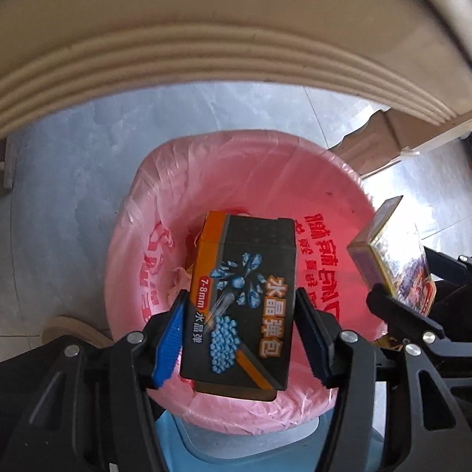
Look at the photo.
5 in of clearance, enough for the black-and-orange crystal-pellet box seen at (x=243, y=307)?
Yes
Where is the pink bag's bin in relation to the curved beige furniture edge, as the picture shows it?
The bin with the pink bag is below the curved beige edge in the picture.
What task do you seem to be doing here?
Throwing a box away
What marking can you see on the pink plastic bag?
The pink bag has red Chinese characters printed on it.
